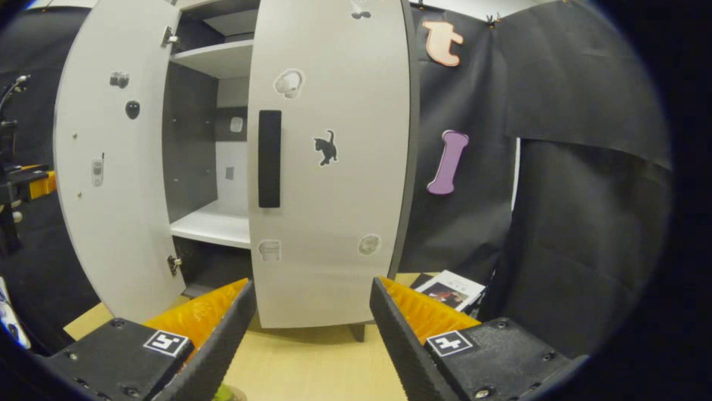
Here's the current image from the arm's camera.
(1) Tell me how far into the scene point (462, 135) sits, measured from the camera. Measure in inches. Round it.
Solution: 36 in.
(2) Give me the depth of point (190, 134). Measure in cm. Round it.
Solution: 49 cm.
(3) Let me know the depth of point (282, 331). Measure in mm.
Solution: 615 mm.
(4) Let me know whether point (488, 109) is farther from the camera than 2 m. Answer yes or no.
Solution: No.
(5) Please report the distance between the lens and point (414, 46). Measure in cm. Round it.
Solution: 33 cm.
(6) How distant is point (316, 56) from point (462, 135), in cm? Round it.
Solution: 80 cm.
